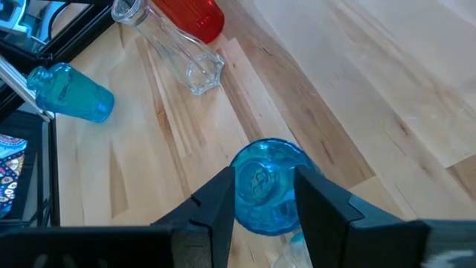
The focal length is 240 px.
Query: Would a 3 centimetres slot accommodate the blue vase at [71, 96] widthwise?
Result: no
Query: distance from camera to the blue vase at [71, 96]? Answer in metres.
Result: Roughly 0.329 metres.
